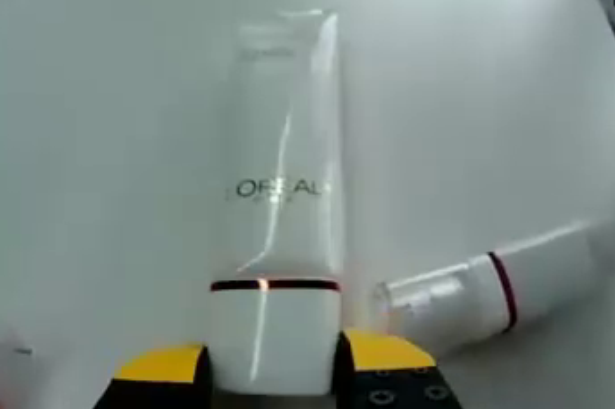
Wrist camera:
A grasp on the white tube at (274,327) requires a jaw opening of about 0.038 m.
